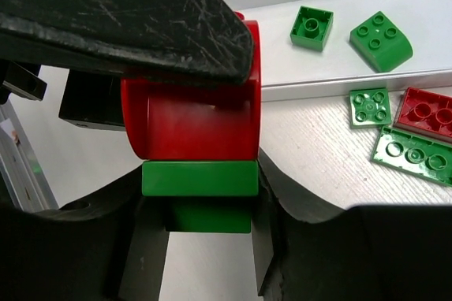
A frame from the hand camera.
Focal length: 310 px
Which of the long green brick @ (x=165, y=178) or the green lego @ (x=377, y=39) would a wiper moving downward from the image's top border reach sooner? The green lego
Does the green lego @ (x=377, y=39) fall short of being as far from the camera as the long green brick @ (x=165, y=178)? No
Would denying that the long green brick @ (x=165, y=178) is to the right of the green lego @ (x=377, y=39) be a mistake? No
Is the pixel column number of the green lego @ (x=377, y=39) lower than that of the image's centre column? No
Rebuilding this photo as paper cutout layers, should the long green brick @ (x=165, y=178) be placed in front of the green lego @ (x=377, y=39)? Yes
